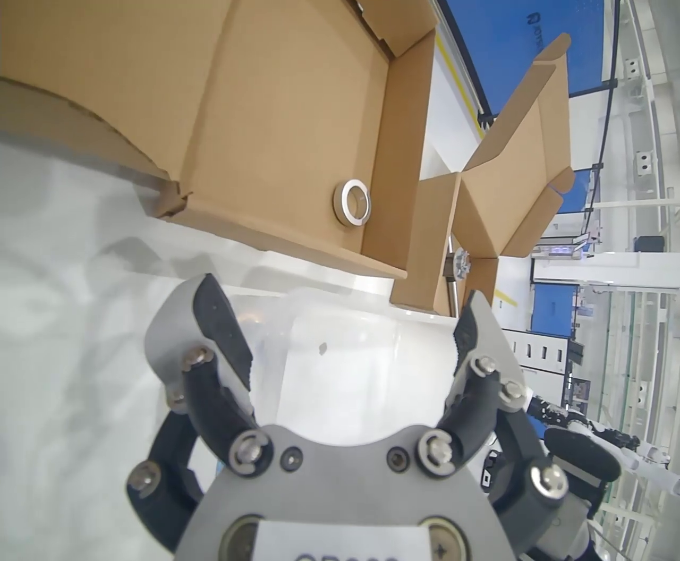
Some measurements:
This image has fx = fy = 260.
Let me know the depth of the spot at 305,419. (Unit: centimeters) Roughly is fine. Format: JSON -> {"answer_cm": 27}
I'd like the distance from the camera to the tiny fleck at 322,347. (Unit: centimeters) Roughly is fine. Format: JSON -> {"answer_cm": 28}
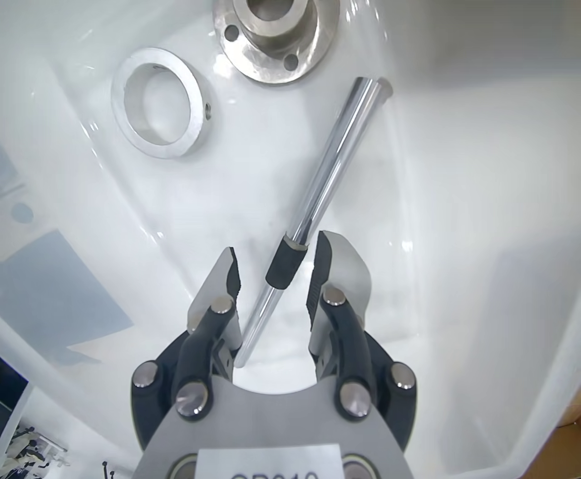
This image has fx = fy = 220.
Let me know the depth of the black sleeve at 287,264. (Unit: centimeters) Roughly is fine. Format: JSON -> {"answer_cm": 15}
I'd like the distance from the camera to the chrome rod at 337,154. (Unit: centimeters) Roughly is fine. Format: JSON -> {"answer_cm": 12}
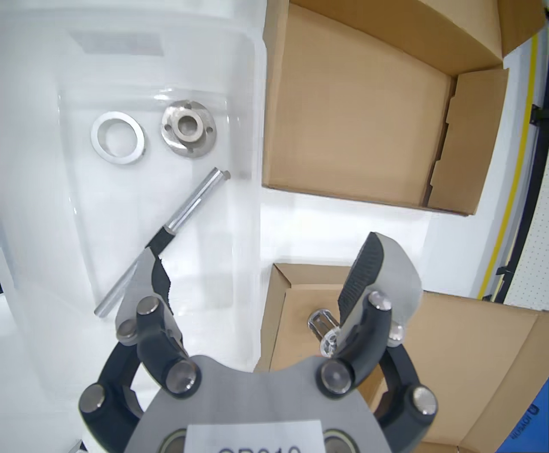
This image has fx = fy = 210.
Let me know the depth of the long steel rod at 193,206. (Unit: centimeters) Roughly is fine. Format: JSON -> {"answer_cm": 25}
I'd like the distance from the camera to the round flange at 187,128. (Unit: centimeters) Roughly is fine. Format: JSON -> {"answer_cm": 23}
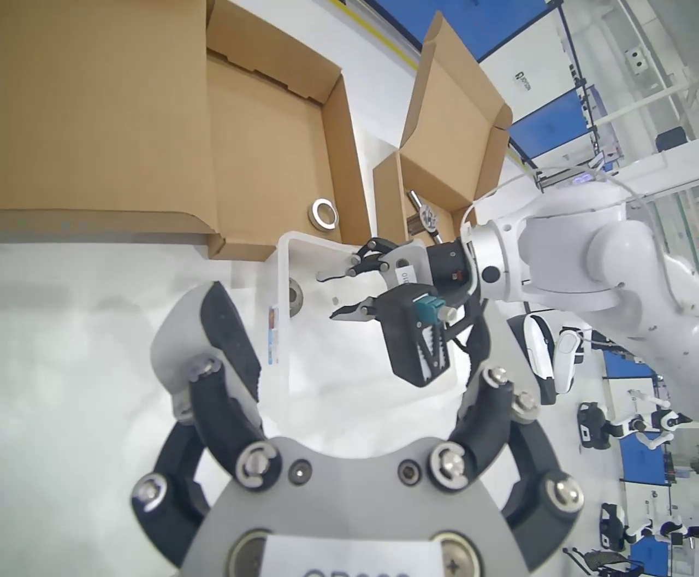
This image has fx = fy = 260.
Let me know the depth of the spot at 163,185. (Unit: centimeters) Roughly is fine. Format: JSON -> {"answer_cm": 23}
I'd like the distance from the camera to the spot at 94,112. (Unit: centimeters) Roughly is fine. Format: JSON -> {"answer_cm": 21}
